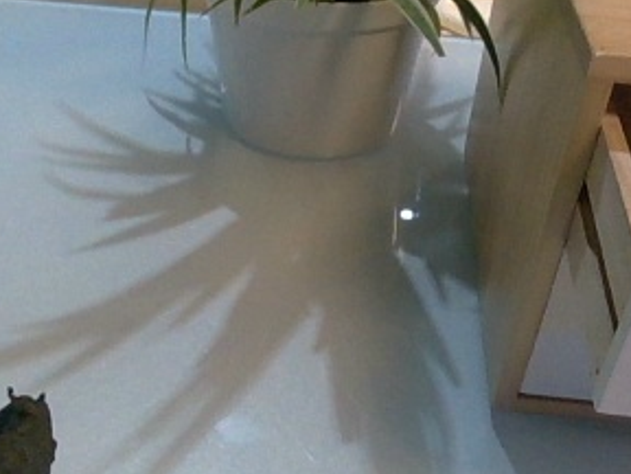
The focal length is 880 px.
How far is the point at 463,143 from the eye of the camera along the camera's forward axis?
2.260 ft

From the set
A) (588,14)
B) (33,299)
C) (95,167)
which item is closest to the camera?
(588,14)

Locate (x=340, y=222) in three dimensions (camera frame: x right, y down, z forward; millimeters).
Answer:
(17, -10, 600)

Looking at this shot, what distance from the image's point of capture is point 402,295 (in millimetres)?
543

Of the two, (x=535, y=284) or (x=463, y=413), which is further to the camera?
(x=463, y=413)

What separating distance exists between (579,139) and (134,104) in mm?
441

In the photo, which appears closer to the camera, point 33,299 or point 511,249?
point 511,249

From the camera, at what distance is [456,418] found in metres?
0.461

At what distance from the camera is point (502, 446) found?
17.62 inches

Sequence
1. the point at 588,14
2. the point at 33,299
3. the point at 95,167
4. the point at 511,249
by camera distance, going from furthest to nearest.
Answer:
the point at 95,167
the point at 33,299
the point at 511,249
the point at 588,14

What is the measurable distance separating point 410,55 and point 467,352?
0.230m

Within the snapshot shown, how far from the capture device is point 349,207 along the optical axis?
24.18 inches

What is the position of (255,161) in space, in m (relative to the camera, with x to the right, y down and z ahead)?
(-0.045, -0.056, 0.653)

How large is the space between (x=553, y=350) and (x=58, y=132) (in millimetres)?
420

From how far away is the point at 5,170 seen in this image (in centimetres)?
62.7

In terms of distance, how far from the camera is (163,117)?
0.697 m

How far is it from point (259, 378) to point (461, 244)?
18.1cm

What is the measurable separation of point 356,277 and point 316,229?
55 millimetres

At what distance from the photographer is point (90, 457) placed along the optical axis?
430mm

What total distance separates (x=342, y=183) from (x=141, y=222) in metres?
0.149

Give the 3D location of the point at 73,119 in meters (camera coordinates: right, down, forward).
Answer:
(-0.190, -0.092, 0.686)

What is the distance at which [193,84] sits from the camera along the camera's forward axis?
2.435 feet

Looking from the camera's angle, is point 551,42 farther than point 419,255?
No
